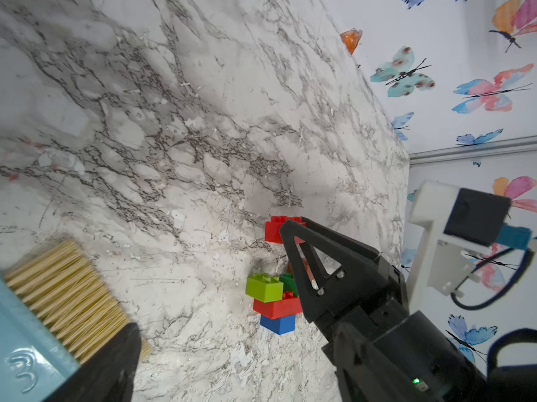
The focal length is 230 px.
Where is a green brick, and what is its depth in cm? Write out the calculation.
Position in the image: (263, 285)
Opposite edges: (246, 286), (282, 289)
Span in pixels = √((282 - 246)² + (289 - 286)²) = 36 px
Actual span ≈ 4.3 cm
Depth = focal length · actual span / span in pixels = 230 · 4.3 / 36 = 27.5 cm
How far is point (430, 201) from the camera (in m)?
0.14
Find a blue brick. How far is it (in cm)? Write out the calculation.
Position in the image: (281, 325)
Opposite edges: (261, 325), (295, 324)
Span in pixels = √((295 - 261)² + (325 - 324)²) = 34 px
Actual span ≈ 4.2 cm
Depth = focal length · actual span / span in pixels = 230 · 4.2 / 34 = 28.4 cm
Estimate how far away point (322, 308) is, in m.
0.18
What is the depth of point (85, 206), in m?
0.17
